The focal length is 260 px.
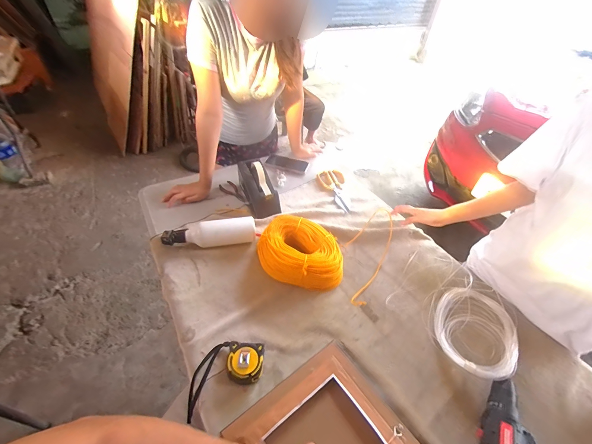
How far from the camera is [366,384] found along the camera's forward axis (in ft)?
1.626

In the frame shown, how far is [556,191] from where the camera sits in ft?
1.820

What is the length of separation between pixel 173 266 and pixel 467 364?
0.678 meters

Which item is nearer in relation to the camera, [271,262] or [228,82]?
[271,262]

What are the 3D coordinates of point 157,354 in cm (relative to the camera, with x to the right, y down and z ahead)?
(-62.9, 59.9, 119.9)

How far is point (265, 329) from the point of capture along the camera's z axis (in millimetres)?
569

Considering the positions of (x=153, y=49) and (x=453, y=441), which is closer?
(x=453, y=441)

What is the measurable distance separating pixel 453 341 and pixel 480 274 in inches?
8.49

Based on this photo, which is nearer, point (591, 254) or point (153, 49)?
point (591, 254)

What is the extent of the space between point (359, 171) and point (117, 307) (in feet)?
6.880

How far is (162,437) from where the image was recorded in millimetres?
322

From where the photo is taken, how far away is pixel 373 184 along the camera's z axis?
241.4cm

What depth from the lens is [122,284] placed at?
57.79 inches

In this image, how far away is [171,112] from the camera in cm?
250.0

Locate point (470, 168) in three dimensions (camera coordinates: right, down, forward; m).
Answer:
(1.131, -0.347, 1.719)

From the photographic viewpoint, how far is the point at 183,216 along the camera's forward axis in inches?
32.83

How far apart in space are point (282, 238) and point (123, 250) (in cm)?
140.1

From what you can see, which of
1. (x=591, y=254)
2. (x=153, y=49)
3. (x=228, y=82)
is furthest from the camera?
(x=153, y=49)

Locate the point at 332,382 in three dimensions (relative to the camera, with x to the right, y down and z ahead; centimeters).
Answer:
(6.6, 29.2, 48.1)

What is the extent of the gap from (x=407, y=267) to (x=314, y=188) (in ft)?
1.311

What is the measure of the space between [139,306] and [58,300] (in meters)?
0.448

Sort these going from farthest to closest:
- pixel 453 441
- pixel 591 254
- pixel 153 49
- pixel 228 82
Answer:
pixel 153 49 → pixel 228 82 → pixel 591 254 → pixel 453 441

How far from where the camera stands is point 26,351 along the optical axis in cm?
119.3
